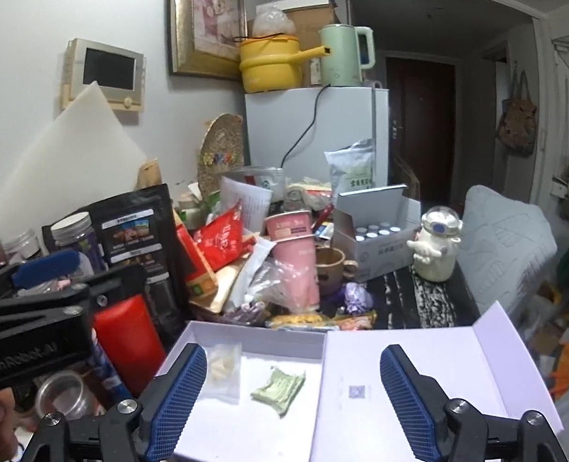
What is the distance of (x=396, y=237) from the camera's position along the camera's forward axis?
608mm

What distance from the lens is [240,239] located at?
0.528 metres

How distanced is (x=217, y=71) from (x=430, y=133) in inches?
128.93

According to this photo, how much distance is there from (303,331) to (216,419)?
181 mm

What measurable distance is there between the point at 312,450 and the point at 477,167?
11.280 ft

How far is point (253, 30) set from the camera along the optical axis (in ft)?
2.733

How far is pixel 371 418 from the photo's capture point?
0.805 feet

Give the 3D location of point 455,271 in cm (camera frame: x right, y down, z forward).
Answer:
(42.6, 9.0, 62.1)

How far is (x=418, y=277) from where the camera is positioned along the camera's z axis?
2.011 ft

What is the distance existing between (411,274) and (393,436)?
1.513 feet

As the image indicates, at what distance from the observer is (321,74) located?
94.5 cm

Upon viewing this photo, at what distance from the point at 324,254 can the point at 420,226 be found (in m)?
0.252

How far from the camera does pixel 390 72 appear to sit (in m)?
3.137

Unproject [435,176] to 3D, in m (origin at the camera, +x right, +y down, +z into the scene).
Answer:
(2.002, -0.787, 3.428)

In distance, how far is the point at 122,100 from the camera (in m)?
0.520

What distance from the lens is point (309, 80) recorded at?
41.37 inches

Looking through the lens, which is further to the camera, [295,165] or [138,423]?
[295,165]

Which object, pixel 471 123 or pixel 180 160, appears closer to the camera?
pixel 180 160

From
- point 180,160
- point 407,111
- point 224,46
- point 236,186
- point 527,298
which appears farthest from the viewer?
point 407,111

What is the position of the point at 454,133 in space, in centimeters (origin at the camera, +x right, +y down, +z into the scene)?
(212.4, -132.0, 304.4)

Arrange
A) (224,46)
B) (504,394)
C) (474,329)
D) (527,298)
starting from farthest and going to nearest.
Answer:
(224,46), (527,298), (474,329), (504,394)

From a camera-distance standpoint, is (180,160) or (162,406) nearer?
(162,406)

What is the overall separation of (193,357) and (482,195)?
822mm
